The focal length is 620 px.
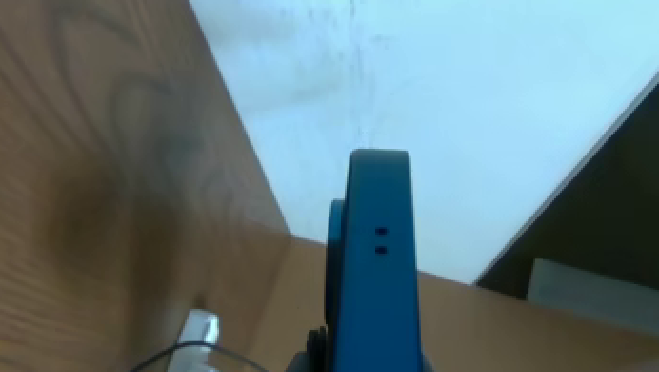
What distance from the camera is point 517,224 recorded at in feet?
2.51

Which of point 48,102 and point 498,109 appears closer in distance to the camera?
point 48,102

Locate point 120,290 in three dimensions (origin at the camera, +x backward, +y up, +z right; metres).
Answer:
(-0.544, -0.089, -0.178)

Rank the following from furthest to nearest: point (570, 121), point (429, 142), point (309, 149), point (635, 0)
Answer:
point (309, 149) → point (429, 142) → point (570, 121) → point (635, 0)

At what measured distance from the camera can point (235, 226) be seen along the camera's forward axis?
824 mm

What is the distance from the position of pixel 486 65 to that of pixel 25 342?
374 mm

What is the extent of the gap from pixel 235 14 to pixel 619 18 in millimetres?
292

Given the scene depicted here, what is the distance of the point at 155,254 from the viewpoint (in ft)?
1.95

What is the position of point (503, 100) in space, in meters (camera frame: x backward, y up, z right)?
(-0.495, 0.070, 0.143)

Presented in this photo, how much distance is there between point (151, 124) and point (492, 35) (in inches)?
10.86

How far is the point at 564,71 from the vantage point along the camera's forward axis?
0.43m

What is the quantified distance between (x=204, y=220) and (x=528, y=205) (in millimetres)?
366

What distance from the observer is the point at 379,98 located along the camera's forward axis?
0.56 m

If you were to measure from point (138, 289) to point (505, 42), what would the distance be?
1.271 ft

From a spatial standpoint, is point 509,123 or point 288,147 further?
point 288,147

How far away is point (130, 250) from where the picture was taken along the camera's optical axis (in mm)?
536

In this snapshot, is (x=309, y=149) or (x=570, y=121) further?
(x=309, y=149)

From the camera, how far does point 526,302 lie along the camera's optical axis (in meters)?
1.11

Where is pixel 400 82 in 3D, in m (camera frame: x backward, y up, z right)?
(-0.523, 0.088, 0.062)

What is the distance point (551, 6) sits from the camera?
37.3 centimetres

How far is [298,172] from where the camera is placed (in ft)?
2.78

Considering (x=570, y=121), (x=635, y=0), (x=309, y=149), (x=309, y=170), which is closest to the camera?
(x=635, y=0)

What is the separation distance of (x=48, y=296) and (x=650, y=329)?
103.2 cm
